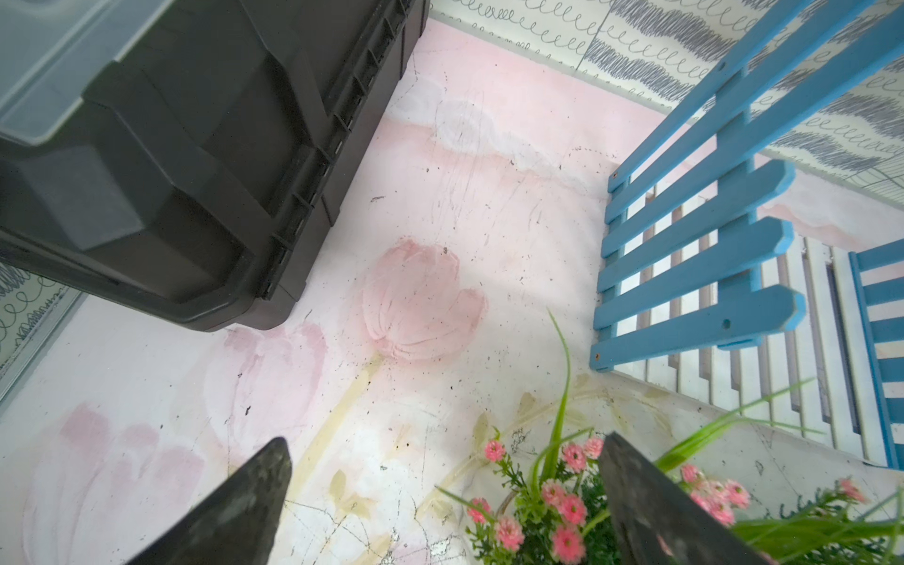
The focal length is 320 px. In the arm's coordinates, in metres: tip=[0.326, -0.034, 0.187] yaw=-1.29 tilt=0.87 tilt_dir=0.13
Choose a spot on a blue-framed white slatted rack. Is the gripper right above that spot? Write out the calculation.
Blue-framed white slatted rack: pixel (698, 267)
Where the gripper would land: (411, 430)
Offset right in the picture: about 0.161 m
Offset up in the picture: about 0.086 m
Picture right, in the arm's axes = (cos(yaw), sin(yaw)) = (cos(-1.29), sin(-1.29)) = (0.277, -0.961)
Picture up, in the arm's axes = (-sin(yaw), cos(yaw)) = (0.961, 0.277)
Move = offset right * picture right + offset up * picture up = 0.161 * (0.277, -0.961) + 0.086 * (0.961, 0.277) = (0.127, -0.131) m
New position = tip + move = (0.326, -0.034) + (0.127, -0.131) = (0.453, -0.165) m
Length of the move = sqrt(0.127^2 + (-0.131)^2) = 0.182 m
Lined up (within 0.02 m)? 0.182 >= 0.02, so no
